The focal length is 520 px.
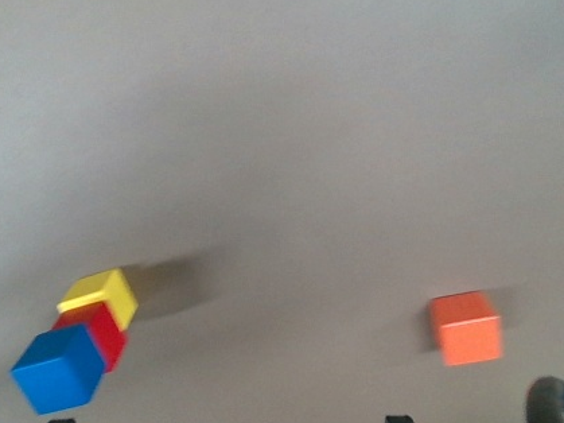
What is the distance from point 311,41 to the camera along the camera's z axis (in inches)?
17.68

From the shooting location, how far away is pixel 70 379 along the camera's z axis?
404mm

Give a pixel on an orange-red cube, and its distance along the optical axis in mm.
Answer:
(466, 329), 494 mm

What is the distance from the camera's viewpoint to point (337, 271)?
0.528 m

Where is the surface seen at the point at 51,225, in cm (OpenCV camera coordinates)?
(-23.1, 1.4, 51.4)

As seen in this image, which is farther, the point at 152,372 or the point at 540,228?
the point at 152,372

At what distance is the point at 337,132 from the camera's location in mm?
477

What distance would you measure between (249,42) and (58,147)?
0.204 meters

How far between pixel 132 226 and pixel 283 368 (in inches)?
8.92

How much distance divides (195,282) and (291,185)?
0.144 m

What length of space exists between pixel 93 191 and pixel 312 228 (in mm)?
216

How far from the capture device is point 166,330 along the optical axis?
55.9 centimetres

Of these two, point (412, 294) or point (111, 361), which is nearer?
point (111, 361)

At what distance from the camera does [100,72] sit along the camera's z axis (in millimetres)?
460

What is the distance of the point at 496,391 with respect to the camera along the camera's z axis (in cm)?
57.9

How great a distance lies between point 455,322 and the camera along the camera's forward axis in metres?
0.494

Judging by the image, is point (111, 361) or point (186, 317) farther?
point (186, 317)

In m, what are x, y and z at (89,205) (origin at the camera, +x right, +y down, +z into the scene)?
(-0.189, -0.006, 0.506)
